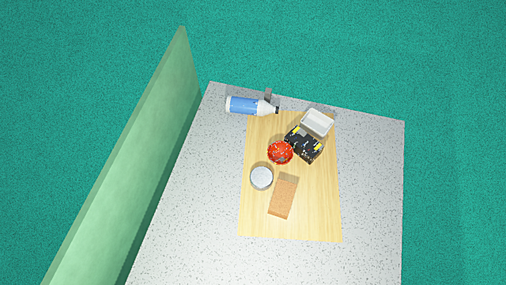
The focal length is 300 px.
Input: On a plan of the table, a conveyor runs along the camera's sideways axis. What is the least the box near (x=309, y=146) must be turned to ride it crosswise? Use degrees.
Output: 46 degrees
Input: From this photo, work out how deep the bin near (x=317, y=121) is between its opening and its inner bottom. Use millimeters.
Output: 38 millimetres
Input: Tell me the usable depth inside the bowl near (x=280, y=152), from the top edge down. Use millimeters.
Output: 39 millimetres
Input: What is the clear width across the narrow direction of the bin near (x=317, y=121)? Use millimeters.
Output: 80 millimetres
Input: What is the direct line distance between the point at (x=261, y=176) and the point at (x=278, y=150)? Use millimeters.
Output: 140 millimetres
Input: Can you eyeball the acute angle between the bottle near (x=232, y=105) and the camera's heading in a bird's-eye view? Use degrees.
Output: 81 degrees
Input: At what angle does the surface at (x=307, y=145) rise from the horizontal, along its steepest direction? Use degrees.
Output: 0 degrees
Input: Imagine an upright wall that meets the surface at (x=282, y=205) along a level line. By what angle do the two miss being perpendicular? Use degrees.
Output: 0 degrees
